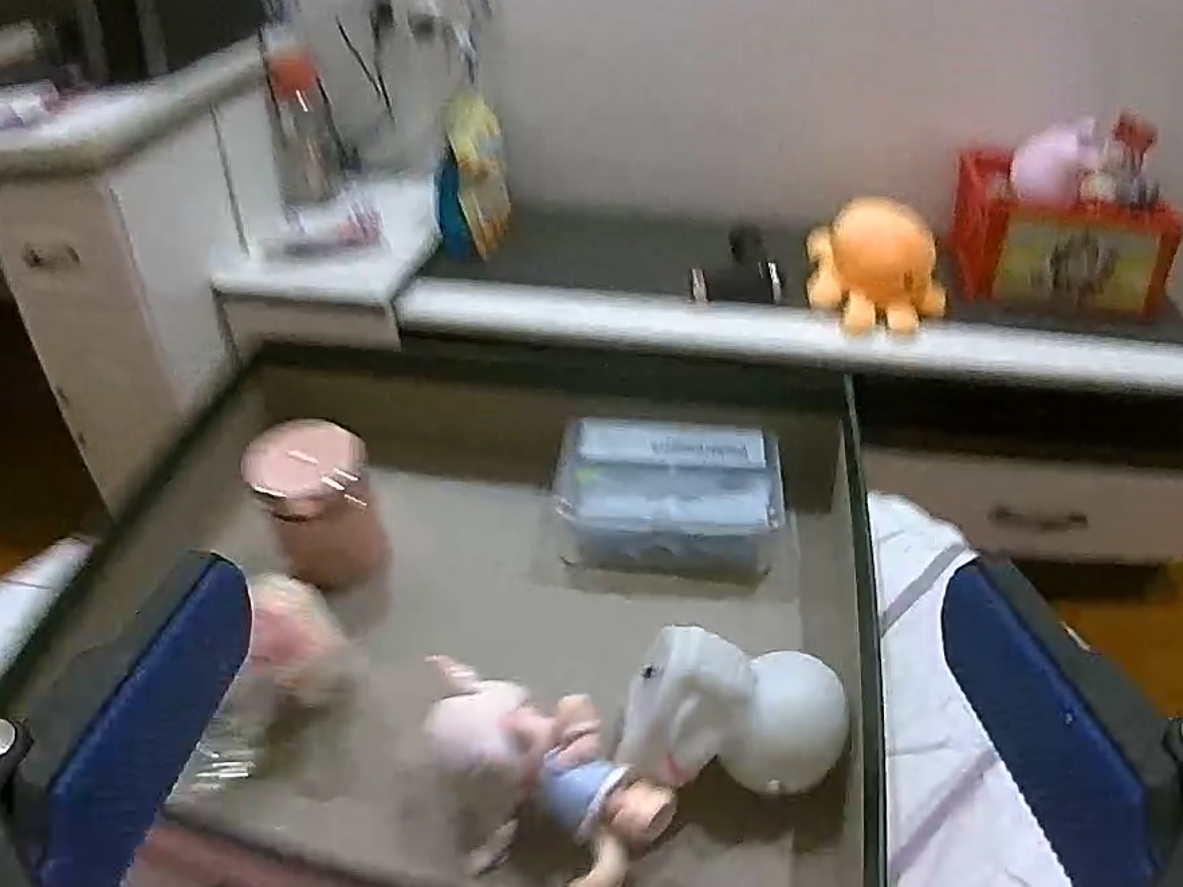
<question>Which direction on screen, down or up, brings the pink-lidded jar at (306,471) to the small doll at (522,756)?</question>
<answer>down</answer>
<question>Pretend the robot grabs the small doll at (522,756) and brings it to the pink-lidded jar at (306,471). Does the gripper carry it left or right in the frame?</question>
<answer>left</answer>
